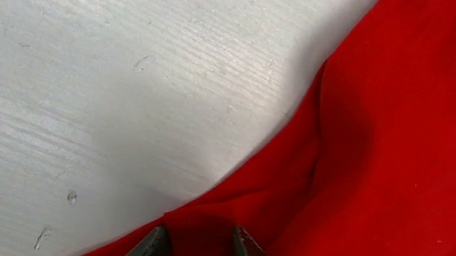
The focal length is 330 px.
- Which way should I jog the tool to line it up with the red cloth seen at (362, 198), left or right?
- Right.
